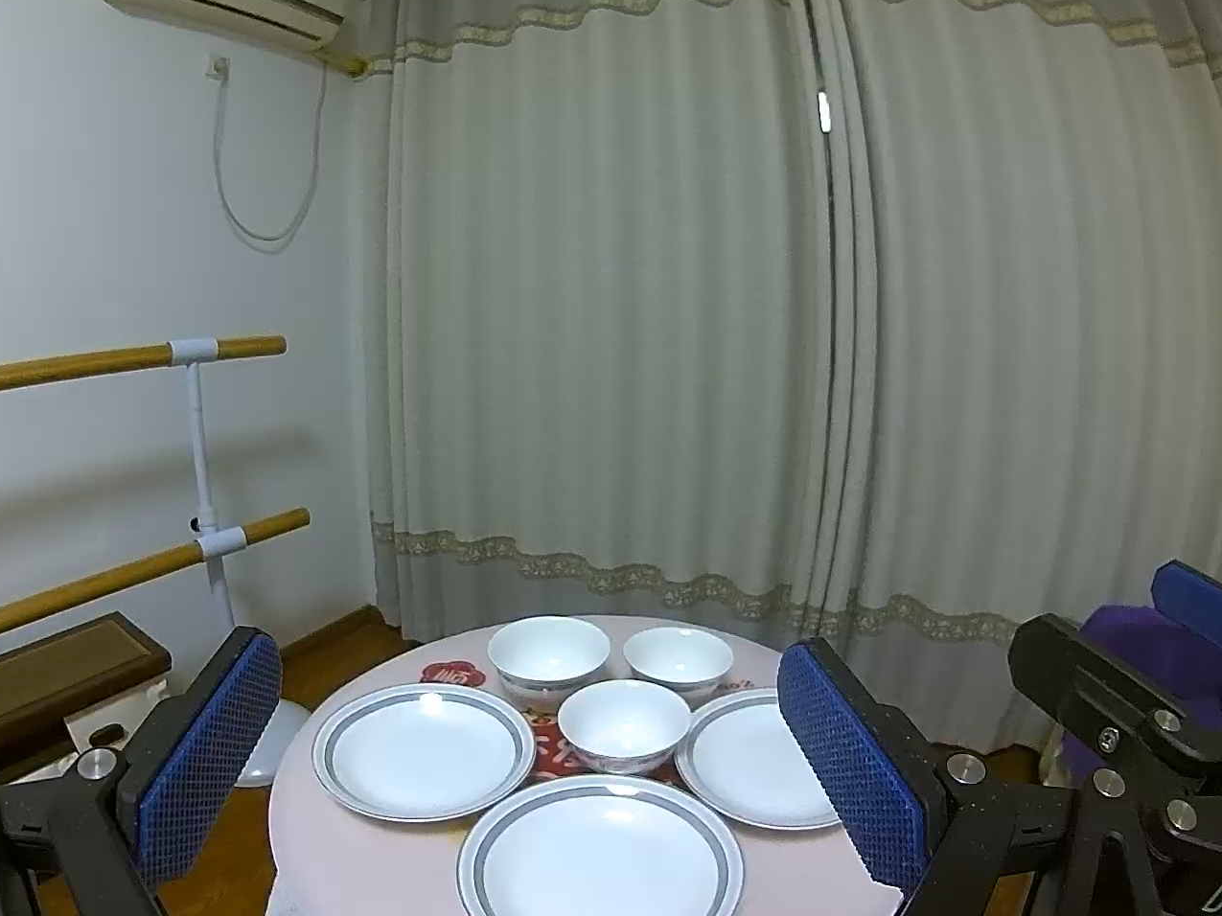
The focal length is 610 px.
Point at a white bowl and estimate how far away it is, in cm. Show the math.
Pixel: (548, 655)
Endpoints: (490, 659), (607, 659)
Apparent span = 607 - 490 = 117 px
Physical span ≈ 11.5 cm
Depth = focal length × physical span / apparent span = 610 × 11.5 / 117 = 60.0 cm
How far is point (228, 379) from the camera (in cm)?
155.2
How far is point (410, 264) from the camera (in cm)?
169.0
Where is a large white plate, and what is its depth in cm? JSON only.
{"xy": [590, 876], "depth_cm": 34.2}
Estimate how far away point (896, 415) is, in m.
1.090
